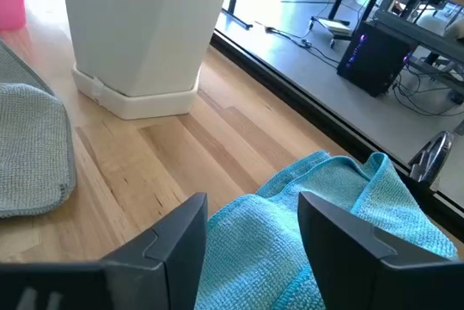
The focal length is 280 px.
To line the gripper up with the grey microfiber towel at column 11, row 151, it needs to move 6.5 inches to the left.
